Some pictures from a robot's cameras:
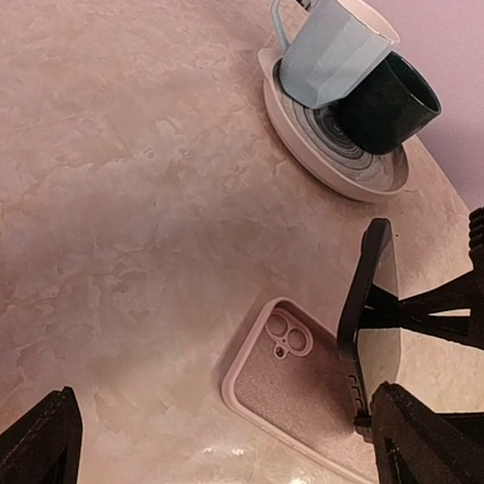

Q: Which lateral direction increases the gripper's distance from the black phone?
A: left
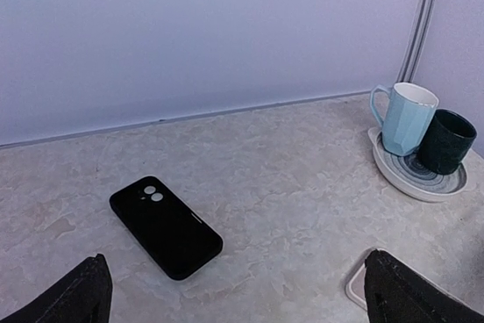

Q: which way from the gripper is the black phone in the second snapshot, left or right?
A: left
